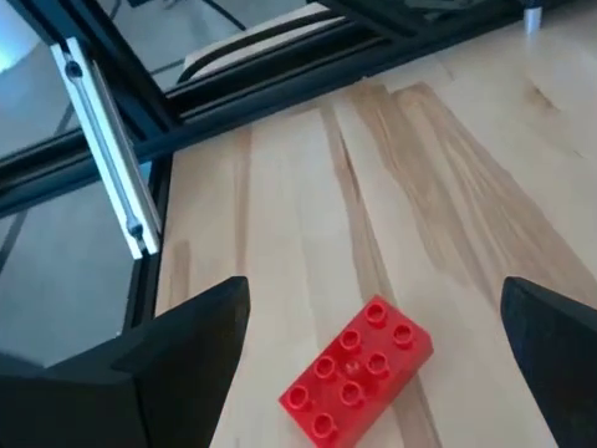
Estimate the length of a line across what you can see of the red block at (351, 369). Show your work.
Real size ≈ 3.3 cm
Edges: (327, 347), (388, 404)
Size in pixels = √((388 - 327)² + (404 - 347)²) = 83 px
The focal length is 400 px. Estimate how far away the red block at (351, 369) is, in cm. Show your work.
Depth = focal length × real size / size in pixels = 400 × 3.3 / 83 = 15.9 cm
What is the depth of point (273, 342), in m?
0.198
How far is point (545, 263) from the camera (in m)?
0.183
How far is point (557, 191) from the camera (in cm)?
20.4
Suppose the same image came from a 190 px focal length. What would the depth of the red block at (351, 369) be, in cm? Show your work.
Depth = focal length × real size / size in pixels = 190 × 3.3 / 83 = 7.6 cm
